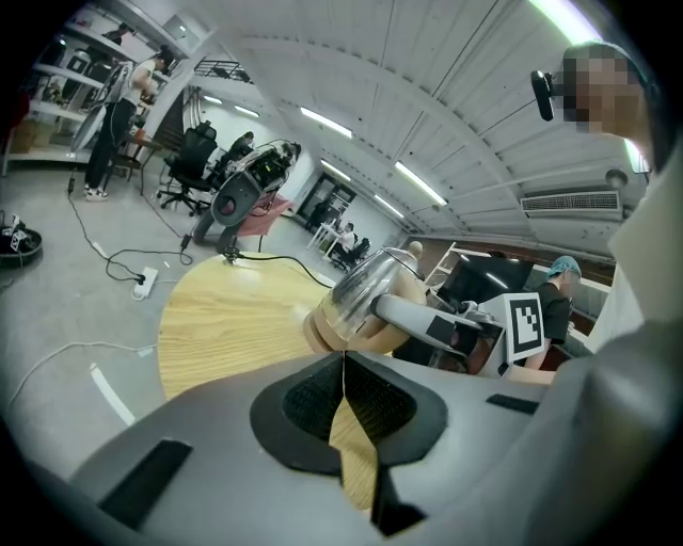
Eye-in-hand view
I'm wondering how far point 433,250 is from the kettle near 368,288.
Roughly 192.1 inches in a straight line.
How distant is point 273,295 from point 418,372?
11.9 inches or so.
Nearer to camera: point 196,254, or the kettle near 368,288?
Pretty sure it's the kettle near 368,288.
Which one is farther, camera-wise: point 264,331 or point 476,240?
I think point 476,240.
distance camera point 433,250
I'd say 168.7 inches.
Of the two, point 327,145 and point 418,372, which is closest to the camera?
Point 418,372 is the nearer one.
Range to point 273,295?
That's 12.3 inches.
